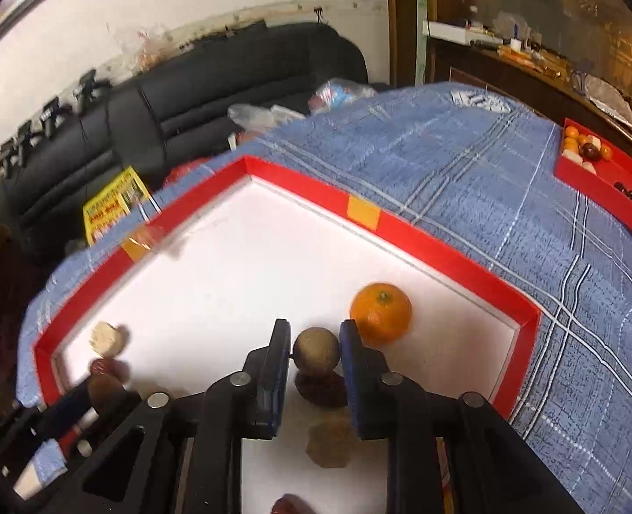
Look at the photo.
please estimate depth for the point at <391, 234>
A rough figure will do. 7 inches
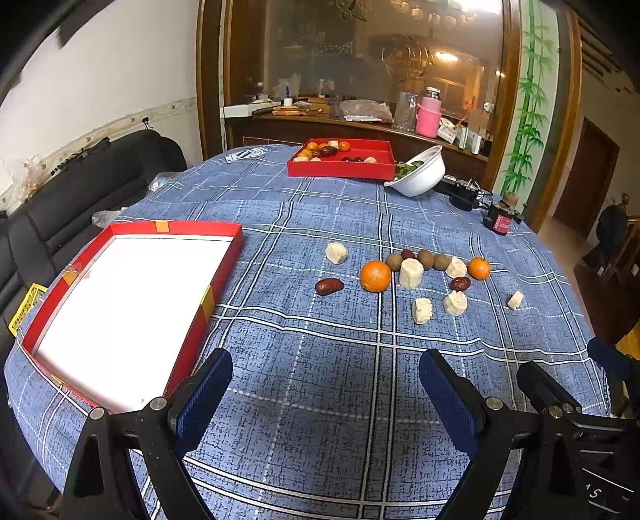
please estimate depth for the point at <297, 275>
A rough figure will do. 11 inches
